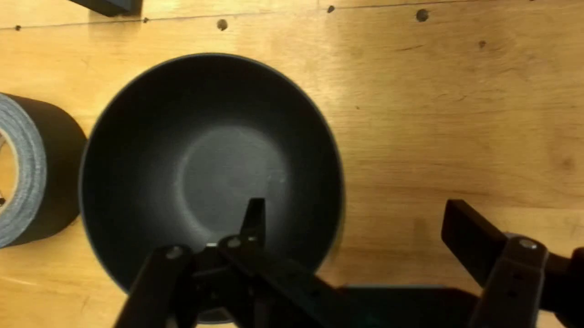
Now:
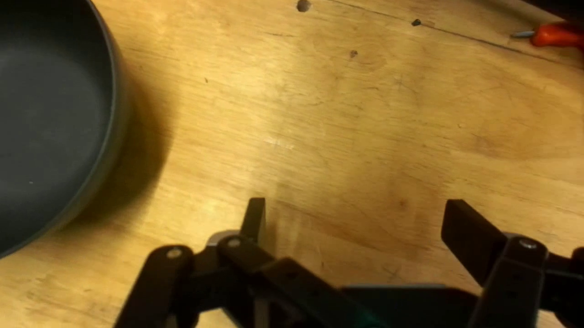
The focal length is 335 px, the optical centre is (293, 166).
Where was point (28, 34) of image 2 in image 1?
[209, 116]
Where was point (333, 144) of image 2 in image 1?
[487, 129]
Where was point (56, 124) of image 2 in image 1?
[250, 180]
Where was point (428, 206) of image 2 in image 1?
out of view
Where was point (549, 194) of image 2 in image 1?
out of view
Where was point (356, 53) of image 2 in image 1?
[484, 42]
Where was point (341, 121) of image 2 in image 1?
[488, 107]
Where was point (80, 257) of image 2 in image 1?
hidden
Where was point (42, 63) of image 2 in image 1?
[222, 134]
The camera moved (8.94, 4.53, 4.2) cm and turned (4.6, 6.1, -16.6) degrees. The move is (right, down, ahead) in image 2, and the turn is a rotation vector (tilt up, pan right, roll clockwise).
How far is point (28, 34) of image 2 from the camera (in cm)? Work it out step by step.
In image 1: (209, 116)
Lens distortion: small
Without the rotation = (209, 116) rotated by (-4.6, -6.1, 16.6) degrees = (186, 114)
Parallax in x = 186 - 28 = 158 px
Pixels from centre = 186 - 293 = -107 px
Depth = (focal length * move right - pixels from centre * move ahead) / parallax = (335 * 8.94 - (-107) * 4.2) / 158 = (2994.9 - (-449.4)) / 158 = 3444.3 / 158 = 21.8 cm
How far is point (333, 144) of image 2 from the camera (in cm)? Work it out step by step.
In image 1: (487, 129)
Lens distortion: small
Without the rotation = (487, 129) rotated by (-4.6, -6.1, 16.6) degrees = (441, 206)
Parallax in x = 441 - 333 = 108 px
Pixels from centre = 441 - 293 = 148 px
Depth = (focal length * move right - pixels from centre * move ahead) / parallax = (335 * 8.94 - 148 * 4.2) / 108 = (2994.9 - 621.6) / 108 = 2373.3 / 108 = 22.0 cm
